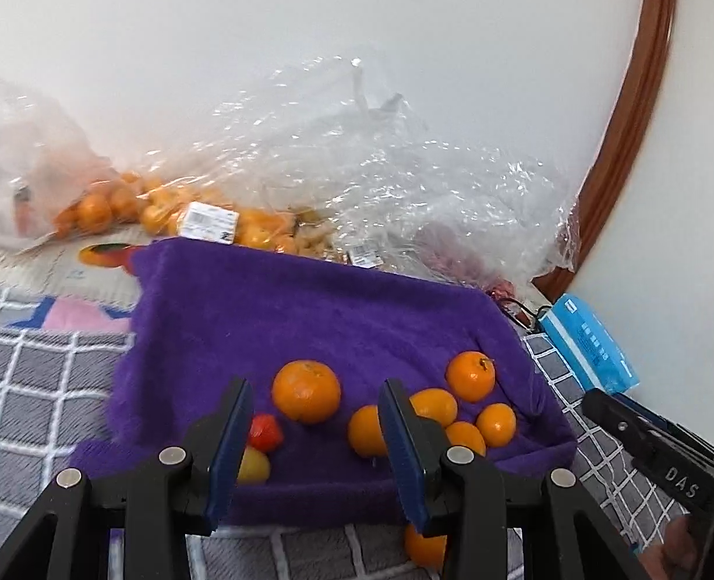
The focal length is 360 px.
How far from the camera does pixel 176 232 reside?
308mm

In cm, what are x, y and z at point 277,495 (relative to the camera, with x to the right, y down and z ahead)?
(-3.4, 9.3, 13.9)

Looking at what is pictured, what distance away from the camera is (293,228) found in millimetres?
362

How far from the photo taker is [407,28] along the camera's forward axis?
1.142 ft

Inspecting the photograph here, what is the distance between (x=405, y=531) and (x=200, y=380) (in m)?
0.156

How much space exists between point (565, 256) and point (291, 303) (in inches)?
17.51

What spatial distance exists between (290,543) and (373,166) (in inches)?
13.45

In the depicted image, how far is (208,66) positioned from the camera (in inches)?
12.22

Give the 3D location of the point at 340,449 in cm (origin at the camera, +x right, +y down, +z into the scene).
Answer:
(-0.8, 9.8, 20.6)

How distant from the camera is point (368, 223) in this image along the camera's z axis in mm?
360

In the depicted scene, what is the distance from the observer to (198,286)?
25.1cm

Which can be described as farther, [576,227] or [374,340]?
[576,227]

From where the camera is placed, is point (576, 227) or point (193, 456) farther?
point (576, 227)

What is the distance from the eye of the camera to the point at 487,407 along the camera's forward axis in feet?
0.845

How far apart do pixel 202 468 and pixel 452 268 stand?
36.4 cm

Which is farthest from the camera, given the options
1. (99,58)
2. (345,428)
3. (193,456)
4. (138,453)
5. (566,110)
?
(566,110)

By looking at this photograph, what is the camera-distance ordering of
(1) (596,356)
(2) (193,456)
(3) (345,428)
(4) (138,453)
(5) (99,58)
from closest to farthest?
1. (2) (193,456)
2. (4) (138,453)
3. (3) (345,428)
4. (5) (99,58)
5. (1) (596,356)

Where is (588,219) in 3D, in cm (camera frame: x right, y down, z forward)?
(46.2, -13.8, 59.1)

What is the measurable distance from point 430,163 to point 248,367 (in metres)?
0.257

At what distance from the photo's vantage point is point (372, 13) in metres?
0.326

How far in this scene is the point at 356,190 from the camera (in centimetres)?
36.5

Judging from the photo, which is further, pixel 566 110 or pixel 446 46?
pixel 566 110

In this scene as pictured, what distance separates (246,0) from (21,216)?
1.015ft
